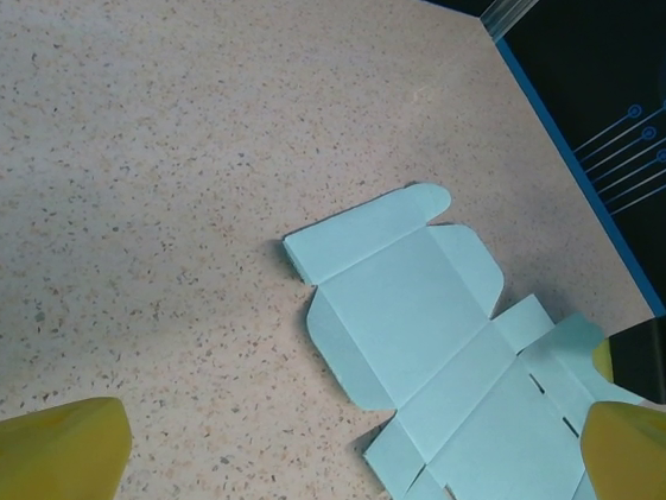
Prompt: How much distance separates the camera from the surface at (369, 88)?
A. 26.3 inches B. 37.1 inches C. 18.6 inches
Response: C. 18.6 inches

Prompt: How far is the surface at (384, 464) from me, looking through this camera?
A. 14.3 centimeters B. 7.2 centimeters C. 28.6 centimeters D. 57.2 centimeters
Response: C. 28.6 centimeters

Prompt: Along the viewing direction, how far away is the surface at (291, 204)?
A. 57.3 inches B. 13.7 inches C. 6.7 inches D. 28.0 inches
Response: B. 13.7 inches

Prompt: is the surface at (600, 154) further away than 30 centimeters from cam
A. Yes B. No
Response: A. Yes

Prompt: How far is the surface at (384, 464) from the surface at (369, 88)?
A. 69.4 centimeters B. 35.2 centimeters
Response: B. 35.2 centimeters

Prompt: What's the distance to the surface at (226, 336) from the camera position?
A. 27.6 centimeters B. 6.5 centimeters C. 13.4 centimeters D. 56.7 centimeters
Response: A. 27.6 centimeters

